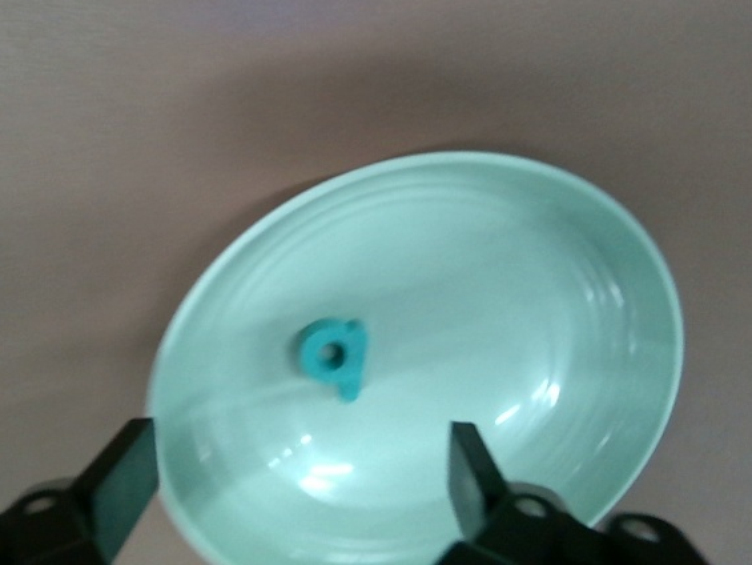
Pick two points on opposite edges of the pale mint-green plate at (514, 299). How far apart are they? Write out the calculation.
Real size ≈ 19.0 cm
Edges: (150, 402), (681, 319)
Size in the image = sqrt((681 - 150)^2 + (402 - 319)^2) = 537 px
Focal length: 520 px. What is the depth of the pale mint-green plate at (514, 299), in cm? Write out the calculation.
Distance = focal length * real size / size in the image = 520 * 19.0 / 537 = 18.4 cm
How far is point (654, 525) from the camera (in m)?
0.096
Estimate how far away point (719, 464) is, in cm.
25.3
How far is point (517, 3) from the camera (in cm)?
16.6
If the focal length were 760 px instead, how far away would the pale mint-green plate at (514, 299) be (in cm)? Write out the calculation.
Distance = focal length * real size / size in the image = 760 * 19.0 / 537 = 26.9 cm
